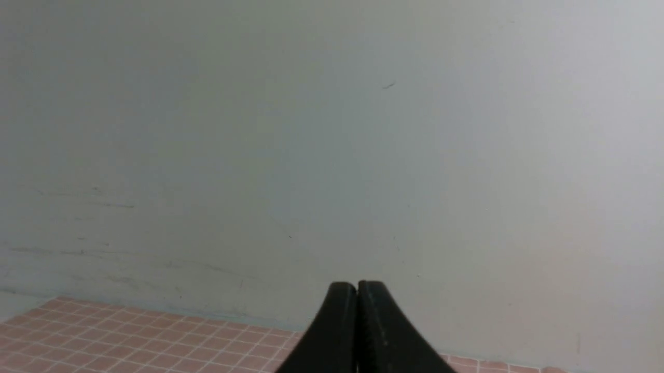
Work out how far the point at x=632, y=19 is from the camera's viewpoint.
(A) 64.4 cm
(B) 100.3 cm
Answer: A
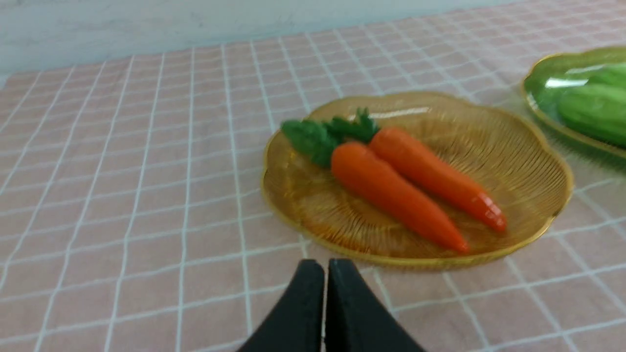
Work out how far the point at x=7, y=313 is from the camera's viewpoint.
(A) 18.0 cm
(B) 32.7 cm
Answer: B
